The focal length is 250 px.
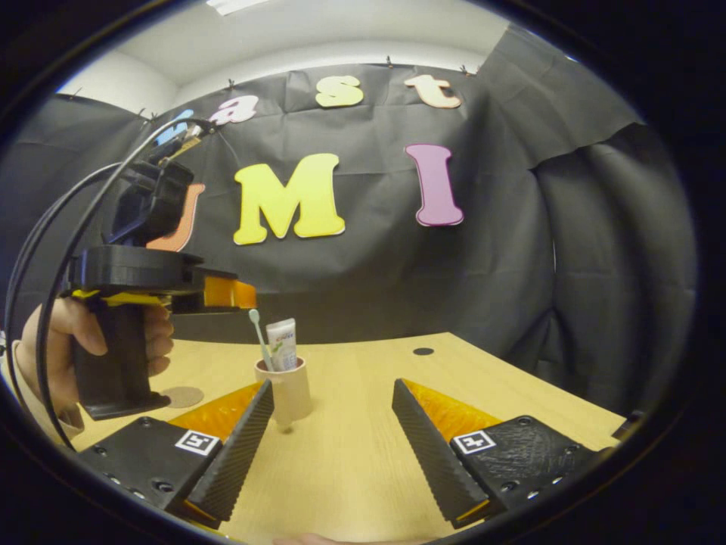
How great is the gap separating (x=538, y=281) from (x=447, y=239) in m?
0.359

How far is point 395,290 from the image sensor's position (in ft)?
2.277

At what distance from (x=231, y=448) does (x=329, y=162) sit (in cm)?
82.3

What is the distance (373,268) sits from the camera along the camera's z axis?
0.686 metres

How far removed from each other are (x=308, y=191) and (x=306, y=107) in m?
0.490

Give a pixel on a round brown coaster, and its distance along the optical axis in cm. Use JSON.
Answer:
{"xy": [184, 396], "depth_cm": 30.7}

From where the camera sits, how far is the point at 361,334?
70.3cm

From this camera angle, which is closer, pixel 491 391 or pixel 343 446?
pixel 343 446

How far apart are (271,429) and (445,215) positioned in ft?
2.310

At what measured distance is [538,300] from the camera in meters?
0.644

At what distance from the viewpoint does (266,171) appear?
713 millimetres

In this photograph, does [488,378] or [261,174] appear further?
[261,174]

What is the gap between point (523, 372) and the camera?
36.2 cm

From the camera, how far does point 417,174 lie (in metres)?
0.674

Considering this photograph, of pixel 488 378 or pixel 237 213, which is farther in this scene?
pixel 237 213

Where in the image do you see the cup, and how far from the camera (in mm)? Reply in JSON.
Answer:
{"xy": [289, 391], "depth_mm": 277}

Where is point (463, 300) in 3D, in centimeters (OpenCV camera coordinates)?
(30.7, 9.2, 69.3)

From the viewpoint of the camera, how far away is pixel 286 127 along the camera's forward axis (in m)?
0.744

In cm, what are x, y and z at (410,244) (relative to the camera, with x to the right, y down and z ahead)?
(13.6, -9.1, 68.2)

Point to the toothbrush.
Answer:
[259,337]
